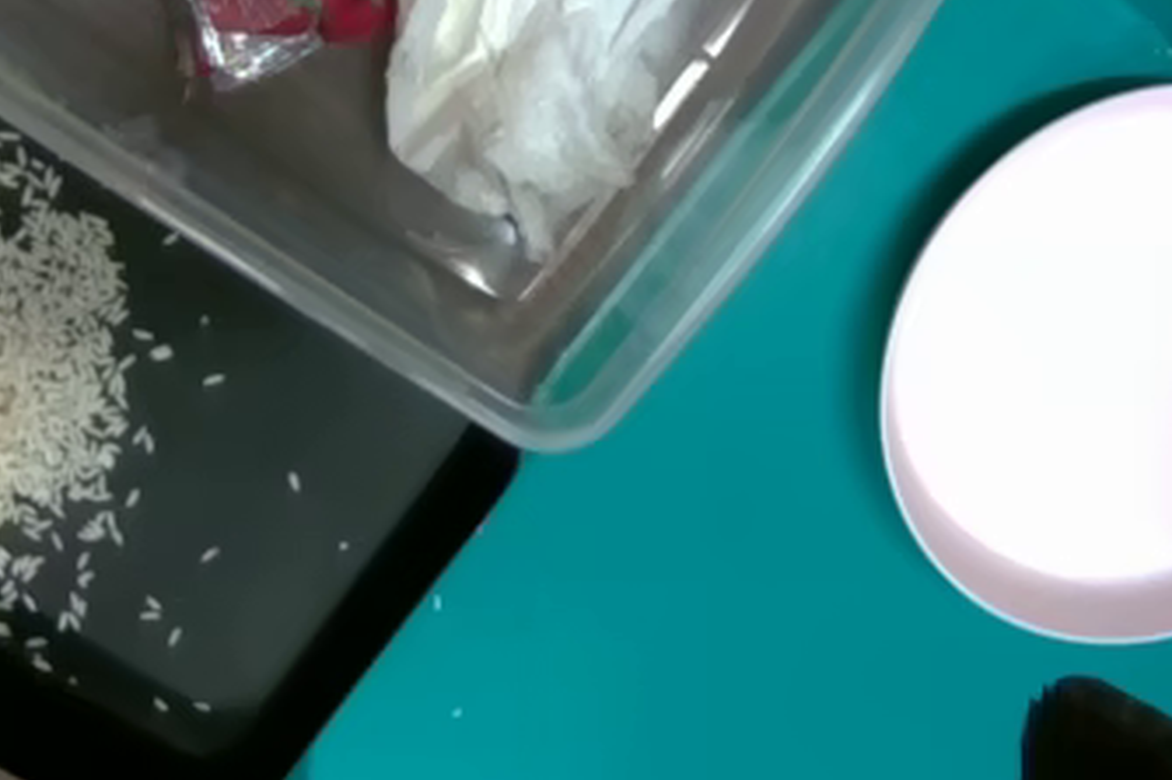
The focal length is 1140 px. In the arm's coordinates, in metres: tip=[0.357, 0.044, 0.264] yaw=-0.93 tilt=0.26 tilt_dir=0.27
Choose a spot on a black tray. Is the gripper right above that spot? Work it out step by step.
Black tray: at (169, 771)
Spot straight below the gripper: (399, 246)
Error right in the picture ≈ -0.079 m
Error up in the picture ≈ -0.182 m
Picture right, in the arm's axes = (cos(yaw), sin(yaw)) = (cos(-0.93), sin(-0.93)) = (0.598, -0.802)
Picture up, in the arm's axes = (-sin(yaw), cos(yaw)) = (0.802, 0.598)
Move = error right × picture right + error up × picture up = -0.079 × (0.598, -0.802) + (-0.182) × (0.802, 0.598) = (-0.193, -0.045) m
New position = tip + move = (0.357, 0.044) + (-0.193, -0.045) = (0.164, -0.001) m
Distance to move = √((-0.193)² + (-0.045)²) = 0.198 m
Lined up (within 0.02 m)? 0.198 ≥ 0.02, so no
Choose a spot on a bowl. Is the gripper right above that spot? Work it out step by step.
Bowl: at (1163, 316)
Spot straight below the gripper: (399, 246)
Error right in the picture ≈ 0.256 m
Error up in the picture ≈ -0.023 m
Picture right, in the arm's axes = (cos(yaw), sin(yaw)) = (cos(-0.93), sin(-0.93)) = (0.598, -0.802)
Picture up, in the arm's axes = (-sin(yaw), cos(yaw)) = (0.802, 0.598)
Move = error right × picture right + error up × picture up = 0.256 × (0.598, -0.802) + (-0.023) × (0.802, 0.598) = (0.135, -0.219) m
New position = tip + move = (0.357, 0.044) + (0.135, -0.219) = (0.492, -0.175) m
Distance to move = √(0.135² + (-0.219)²) = 0.257 m
Lined up (within 0.02 m)? 0.257 ≥ 0.02, so no
